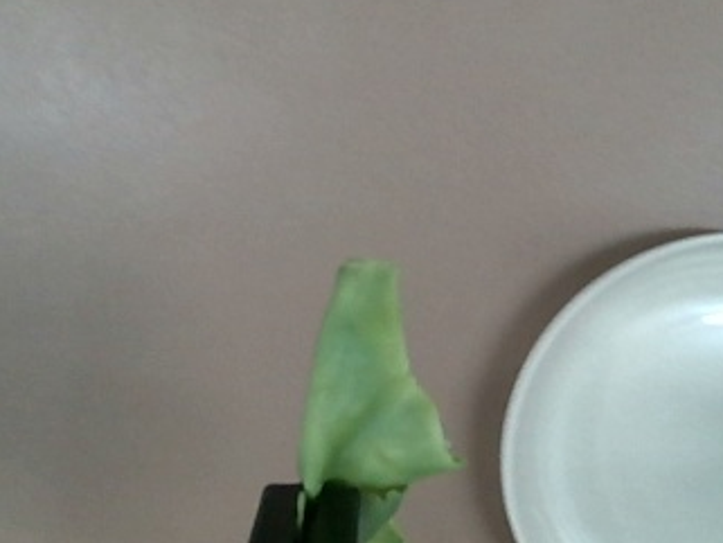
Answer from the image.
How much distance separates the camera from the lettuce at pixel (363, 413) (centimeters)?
Depth: 17 cm.
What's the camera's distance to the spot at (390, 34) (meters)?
The camera is 0.38 m from the spot at (390, 34).
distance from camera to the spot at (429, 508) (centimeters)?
I'd say 41 cm.
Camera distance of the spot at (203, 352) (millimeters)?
407 mm or so.
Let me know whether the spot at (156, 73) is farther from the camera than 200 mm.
yes
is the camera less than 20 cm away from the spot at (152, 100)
no
